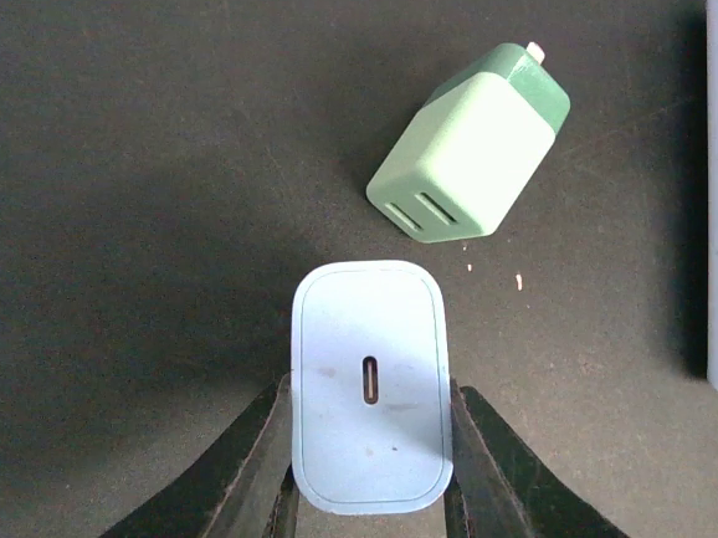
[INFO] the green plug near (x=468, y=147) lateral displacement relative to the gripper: Right by 22 mm
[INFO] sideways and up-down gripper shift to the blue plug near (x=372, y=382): Left by 0 mm; up by 11 mm
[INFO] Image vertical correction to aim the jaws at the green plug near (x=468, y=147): Up
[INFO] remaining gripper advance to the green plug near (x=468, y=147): 41 mm
